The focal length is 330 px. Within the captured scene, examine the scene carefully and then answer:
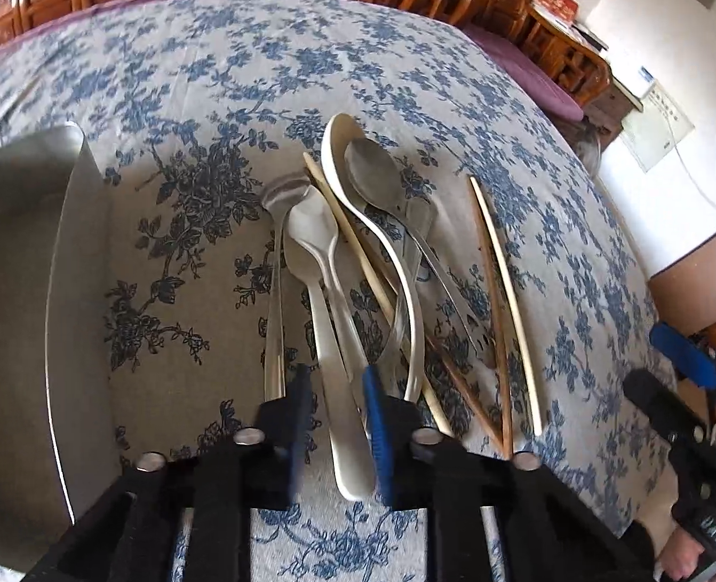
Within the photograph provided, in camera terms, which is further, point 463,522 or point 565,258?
point 565,258

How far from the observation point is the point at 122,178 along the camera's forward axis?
6.21 inches

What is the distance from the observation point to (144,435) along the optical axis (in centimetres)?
11.2

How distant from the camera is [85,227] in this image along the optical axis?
0.358 ft

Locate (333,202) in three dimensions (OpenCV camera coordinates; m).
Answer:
(-0.013, -0.049, 0.179)

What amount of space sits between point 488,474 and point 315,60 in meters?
0.34

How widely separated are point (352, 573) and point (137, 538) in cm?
11.9

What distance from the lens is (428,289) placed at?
186 mm

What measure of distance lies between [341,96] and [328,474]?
10.73 inches

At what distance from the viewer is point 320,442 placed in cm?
13.6

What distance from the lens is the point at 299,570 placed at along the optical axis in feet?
0.35

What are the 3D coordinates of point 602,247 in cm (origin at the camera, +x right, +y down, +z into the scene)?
(26.4, -4.7, 27.9)

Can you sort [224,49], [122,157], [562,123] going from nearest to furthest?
[122,157], [224,49], [562,123]

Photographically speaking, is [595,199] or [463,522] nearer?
[463,522]

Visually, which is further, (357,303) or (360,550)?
(357,303)

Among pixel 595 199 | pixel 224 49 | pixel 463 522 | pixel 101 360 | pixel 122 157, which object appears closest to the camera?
pixel 463 522

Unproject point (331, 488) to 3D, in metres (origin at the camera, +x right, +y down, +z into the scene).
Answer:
(-0.011, 0.089, 0.128)

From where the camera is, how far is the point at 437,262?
195mm

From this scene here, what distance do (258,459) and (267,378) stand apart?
7.2 centimetres

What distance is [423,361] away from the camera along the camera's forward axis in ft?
0.52

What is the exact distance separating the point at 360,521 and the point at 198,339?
0.374ft

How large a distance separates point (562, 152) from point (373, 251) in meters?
0.35

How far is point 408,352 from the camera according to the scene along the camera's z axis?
0.538 feet
